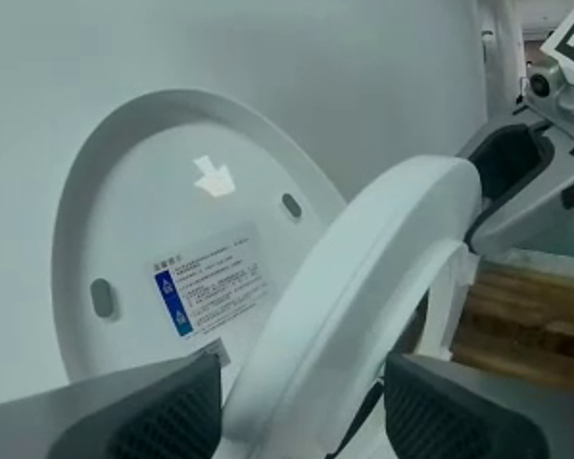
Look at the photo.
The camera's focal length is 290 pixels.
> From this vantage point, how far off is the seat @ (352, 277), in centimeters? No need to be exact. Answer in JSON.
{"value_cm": 8}
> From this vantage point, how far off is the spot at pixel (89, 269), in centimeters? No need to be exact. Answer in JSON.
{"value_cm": 26}
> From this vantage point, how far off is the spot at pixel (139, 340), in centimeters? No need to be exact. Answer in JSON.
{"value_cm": 30}
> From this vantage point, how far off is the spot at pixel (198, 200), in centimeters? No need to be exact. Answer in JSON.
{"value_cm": 35}
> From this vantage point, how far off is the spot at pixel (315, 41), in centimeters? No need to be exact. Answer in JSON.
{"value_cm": 51}
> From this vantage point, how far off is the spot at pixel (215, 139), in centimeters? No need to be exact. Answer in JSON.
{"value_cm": 36}
